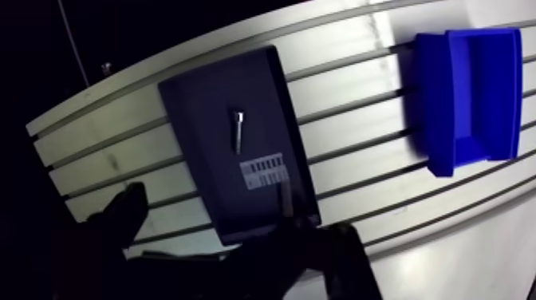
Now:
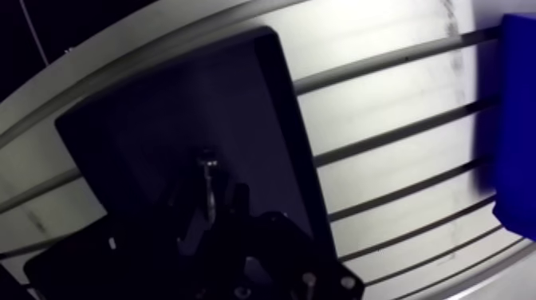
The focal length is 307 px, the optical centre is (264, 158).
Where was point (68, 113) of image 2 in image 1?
[166, 81]
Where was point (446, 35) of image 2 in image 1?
[374, 48]
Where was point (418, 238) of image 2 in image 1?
[374, 186]
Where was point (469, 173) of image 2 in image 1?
[405, 138]
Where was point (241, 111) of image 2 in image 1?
[258, 88]
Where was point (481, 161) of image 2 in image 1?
[413, 130]
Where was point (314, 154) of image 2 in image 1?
[297, 117]
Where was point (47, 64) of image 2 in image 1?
[148, 56]
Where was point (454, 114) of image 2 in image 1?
[386, 96]
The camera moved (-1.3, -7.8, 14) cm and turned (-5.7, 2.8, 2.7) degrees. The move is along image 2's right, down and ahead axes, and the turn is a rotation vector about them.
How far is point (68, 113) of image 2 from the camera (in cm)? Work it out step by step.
In image 1: (166, 81)
Lens distortion: too large to triangulate
Depth by eye ≈ 13.8 cm
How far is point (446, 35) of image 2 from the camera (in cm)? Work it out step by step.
In image 1: (374, 48)
Lens distortion: too large to triangulate
Depth by eye ≈ 15.2 cm
